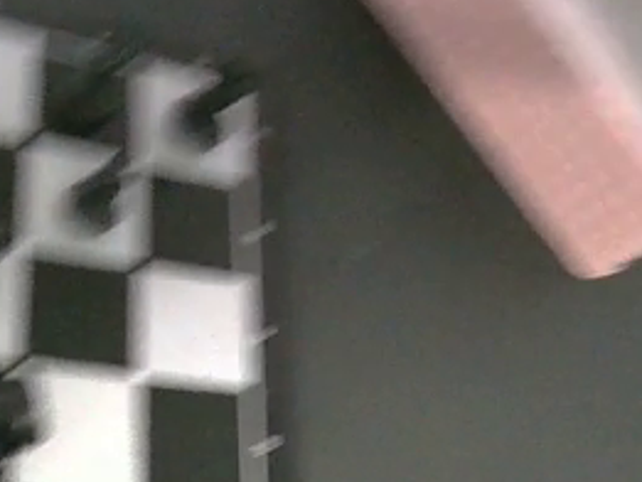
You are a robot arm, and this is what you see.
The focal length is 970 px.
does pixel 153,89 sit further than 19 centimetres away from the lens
yep
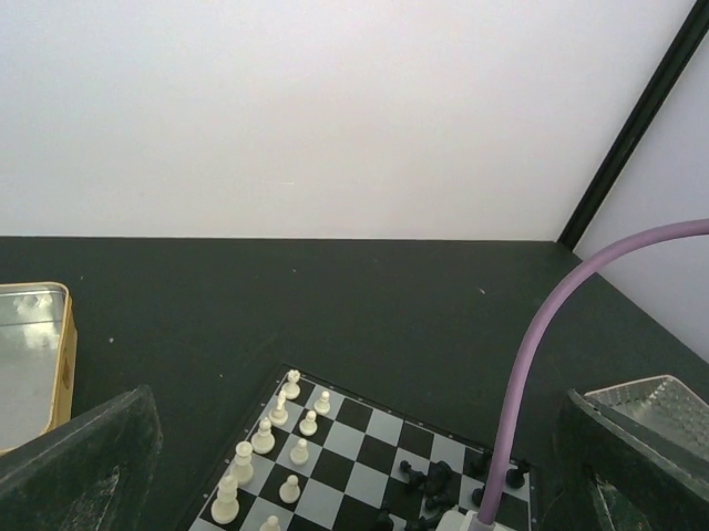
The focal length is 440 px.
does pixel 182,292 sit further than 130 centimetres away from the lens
nope
